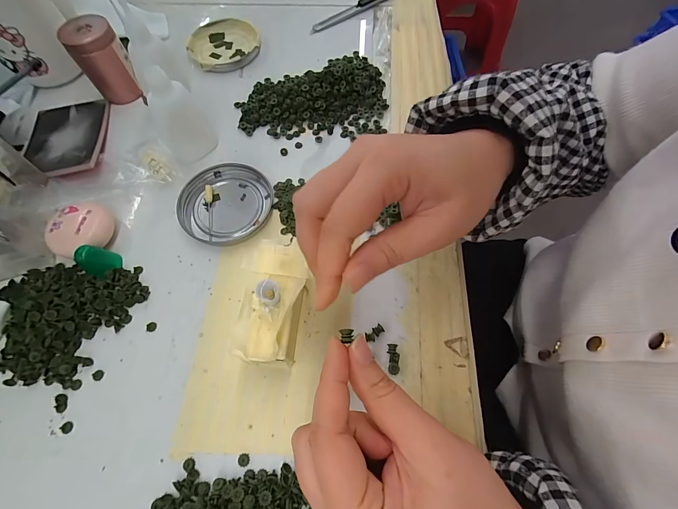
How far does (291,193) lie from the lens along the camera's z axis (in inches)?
11.36

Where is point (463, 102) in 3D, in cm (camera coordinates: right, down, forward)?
(7.2, -8.7, 19.0)

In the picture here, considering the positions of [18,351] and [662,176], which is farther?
[18,351]

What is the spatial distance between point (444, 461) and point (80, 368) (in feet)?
0.809

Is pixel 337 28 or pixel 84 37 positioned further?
pixel 337 28

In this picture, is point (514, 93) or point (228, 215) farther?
point (228, 215)

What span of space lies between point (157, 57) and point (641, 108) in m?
0.387

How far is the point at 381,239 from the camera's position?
0.542ft

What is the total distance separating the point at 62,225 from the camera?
258 mm

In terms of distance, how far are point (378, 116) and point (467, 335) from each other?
22.3cm

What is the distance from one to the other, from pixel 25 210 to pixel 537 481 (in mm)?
407

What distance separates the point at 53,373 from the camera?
0.753ft

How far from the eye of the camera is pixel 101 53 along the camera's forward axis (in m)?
0.304

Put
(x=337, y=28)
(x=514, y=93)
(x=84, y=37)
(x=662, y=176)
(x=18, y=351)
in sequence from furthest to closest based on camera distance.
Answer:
(x=337, y=28) > (x=84, y=37) > (x=18, y=351) > (x=662, y=176) > (x=514, y=93)

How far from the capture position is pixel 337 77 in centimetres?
33.1

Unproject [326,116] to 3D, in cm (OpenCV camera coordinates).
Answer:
(-1.2, -13.6, 32.7)

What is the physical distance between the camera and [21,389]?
22.9 cm

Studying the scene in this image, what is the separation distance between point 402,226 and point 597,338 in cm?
15.4

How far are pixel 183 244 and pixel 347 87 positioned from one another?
21.8cm

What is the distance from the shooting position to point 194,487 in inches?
7.93

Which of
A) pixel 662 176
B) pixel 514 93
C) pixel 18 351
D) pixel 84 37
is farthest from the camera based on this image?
pixel 84 37

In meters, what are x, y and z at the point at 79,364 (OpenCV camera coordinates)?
(-0.184, 0.078, 0.234)

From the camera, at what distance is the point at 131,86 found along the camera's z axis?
335 millimetres
